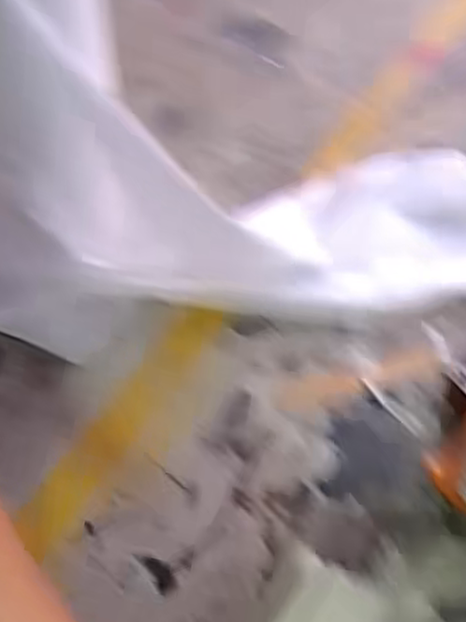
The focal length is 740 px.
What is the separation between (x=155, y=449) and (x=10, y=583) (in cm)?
119.1

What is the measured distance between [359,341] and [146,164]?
70.7 centimetres

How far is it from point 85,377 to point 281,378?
455mm

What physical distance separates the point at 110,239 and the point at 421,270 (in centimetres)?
80.0

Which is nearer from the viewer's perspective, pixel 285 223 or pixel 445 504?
pixel 445 504

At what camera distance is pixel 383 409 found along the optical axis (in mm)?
1643

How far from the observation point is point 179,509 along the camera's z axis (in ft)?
5.024

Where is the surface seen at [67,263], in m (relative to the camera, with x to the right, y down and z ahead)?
(-0.390, -0.112, 1.755)

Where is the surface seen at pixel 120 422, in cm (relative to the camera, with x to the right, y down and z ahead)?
(-24.9, 24.4, 166.3)

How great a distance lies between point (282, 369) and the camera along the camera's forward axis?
1.752 meters

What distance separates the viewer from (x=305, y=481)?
1554 mm

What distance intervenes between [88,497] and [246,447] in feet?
1.126

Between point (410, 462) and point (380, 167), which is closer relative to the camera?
point (410, 462)

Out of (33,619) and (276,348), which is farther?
(276,348)

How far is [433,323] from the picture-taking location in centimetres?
172.8

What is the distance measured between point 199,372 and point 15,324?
44.8cm

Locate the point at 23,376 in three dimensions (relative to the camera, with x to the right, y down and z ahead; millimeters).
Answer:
(-480, 148, 1722)

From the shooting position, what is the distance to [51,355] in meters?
1.720

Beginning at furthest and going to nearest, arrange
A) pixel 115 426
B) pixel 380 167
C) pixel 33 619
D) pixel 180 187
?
pixel 380 167, pixel 115 426, pixel 180 187, pixel 33 619

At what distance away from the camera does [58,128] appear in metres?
1.379

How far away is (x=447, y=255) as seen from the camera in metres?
1.872

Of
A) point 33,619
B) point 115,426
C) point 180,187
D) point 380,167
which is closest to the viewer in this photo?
point 33,619

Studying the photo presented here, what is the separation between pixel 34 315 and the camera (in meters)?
1.742
